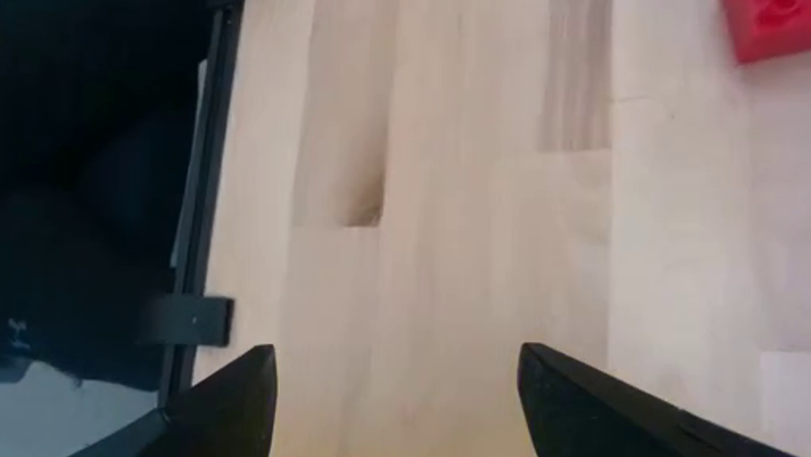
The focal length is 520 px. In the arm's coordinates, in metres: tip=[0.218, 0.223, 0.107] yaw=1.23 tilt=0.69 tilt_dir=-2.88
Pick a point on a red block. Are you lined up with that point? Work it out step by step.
Red block: pixel (786, 19)
Spot straight below the gripper: (489, 371)
Offset right in the image ≈ 0.108 m
Offset up in the image ≈ 0.118 m
Image right, in the arm's axes = (cos(yaw), sin(yaw)) = (cos(1.23), sin(1.23)) = (0.334, 0.942)
Image up, in the arm's axes = (-sin(yaw), cos(yaw)) = (-0.942, 0.334)
Move = offset right · image right + offset up · image up = 0.108 · (0.334, 0.942) + 0.118 · (-0.942, 0.334) = (-0.075, 0.141) m
Target = tip + move = (0.218, 0.223) + (-0.075, 0.141) = (0.143, 0.364) m
Length of the move = √((-0.075)² + 0.141²) = 0.160 m
Lined up (within 0.02 m)? 0.160 ≥ 0.02, so no
